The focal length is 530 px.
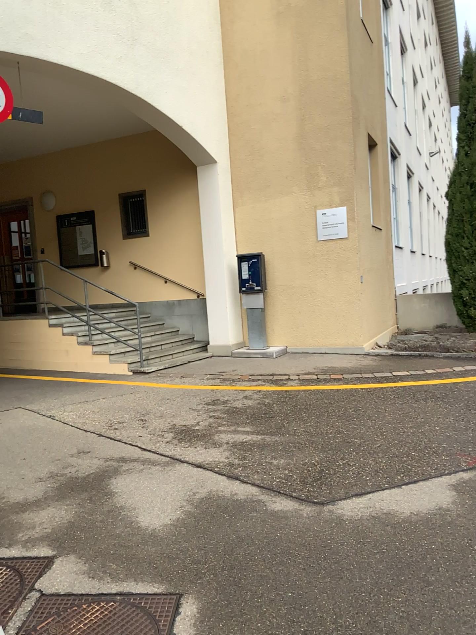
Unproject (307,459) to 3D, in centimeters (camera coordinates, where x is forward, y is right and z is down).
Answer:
(412, 55, 116)

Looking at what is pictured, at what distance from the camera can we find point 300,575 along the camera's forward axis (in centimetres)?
260

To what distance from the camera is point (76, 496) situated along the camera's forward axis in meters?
3.64

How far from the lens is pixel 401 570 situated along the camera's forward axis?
2604 millimetres

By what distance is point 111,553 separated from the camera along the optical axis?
2.89 meters

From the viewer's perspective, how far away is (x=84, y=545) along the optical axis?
298cm

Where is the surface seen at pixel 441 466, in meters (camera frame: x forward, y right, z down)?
(3.84, 1.49, 1.13)

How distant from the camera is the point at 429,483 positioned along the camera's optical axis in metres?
3.60

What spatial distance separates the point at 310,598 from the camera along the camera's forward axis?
7.97 feet

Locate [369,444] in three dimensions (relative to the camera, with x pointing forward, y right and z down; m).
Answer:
(4.33, 1.09, 1.10)

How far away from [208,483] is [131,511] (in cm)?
60

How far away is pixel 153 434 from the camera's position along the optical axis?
15.9 ft

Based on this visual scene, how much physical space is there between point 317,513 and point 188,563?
904 mm

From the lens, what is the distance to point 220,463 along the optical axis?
13.5 feet
